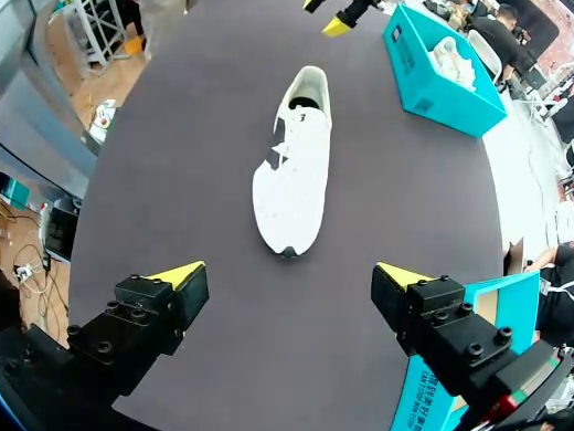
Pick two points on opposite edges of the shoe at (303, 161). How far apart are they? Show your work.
Real size ≈ 9.0 cm
Endpoints: (267, 157), (328, 165)
Size in the image = sqrt((328 - 267)^2 + (165 - 157)^2) = 62 px
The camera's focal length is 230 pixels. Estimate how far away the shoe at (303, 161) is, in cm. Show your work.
Distance from the camera = focal length * real size / size in the image = 230 * 9.0 / 62 = 33.4 cm
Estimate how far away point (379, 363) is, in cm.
29.2
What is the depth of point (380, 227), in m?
0.383
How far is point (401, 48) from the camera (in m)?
0.509
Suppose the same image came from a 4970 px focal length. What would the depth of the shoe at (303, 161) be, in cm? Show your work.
Distance from the camera = focal length * real size / size in the image = 4970 * 9.0 / 62 = 721.5 cm
